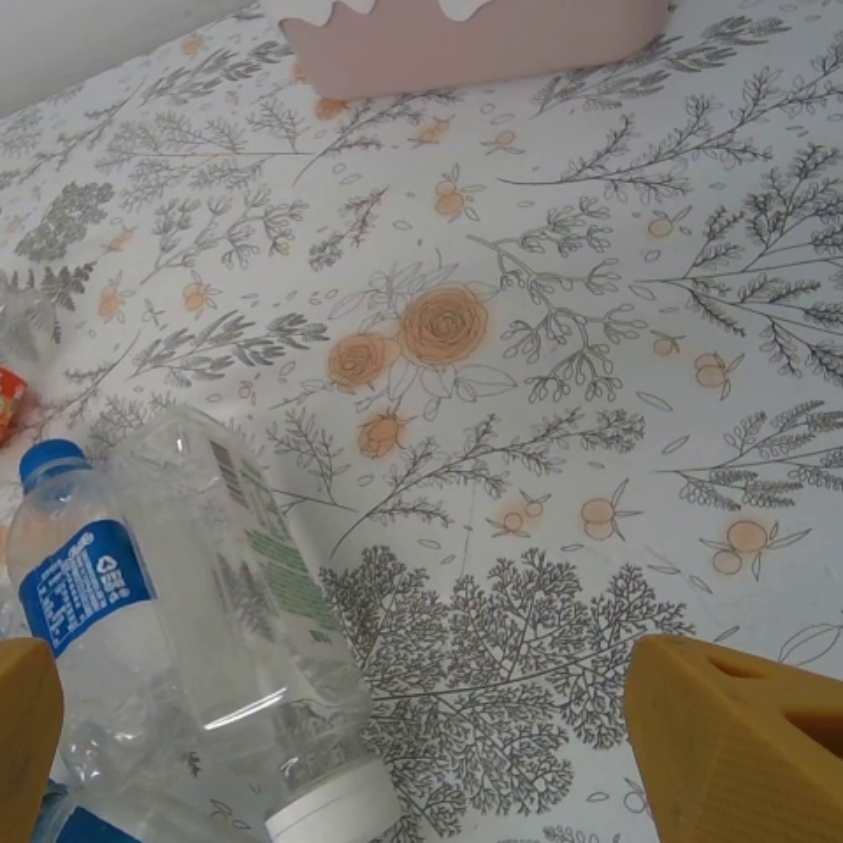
**If you're looking at the white cap at 350,808 in the image and want to look at the blue-capped bottle at 78,571 next, which way do you shift your gaze, right or left?**
left

**If I put my fingers on the left side of the blue-capped bottle at 78,571, from the camera's view, are they between the blue-capped bottle at 78,571 and the white cap at 350,808?**
no

